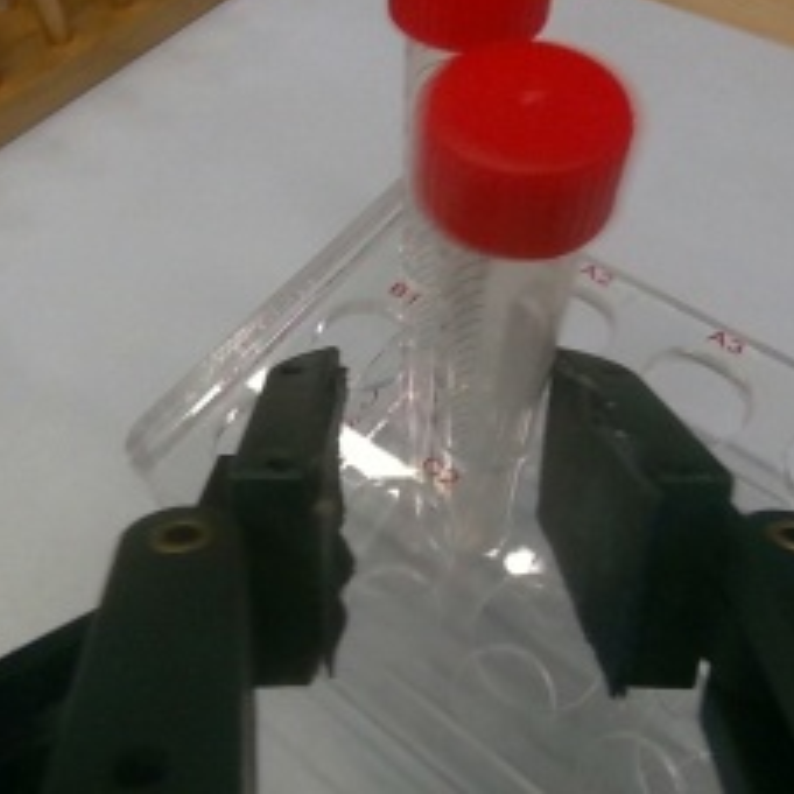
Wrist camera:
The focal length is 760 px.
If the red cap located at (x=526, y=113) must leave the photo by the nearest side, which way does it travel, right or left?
right

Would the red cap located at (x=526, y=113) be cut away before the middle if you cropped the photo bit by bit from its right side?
yes

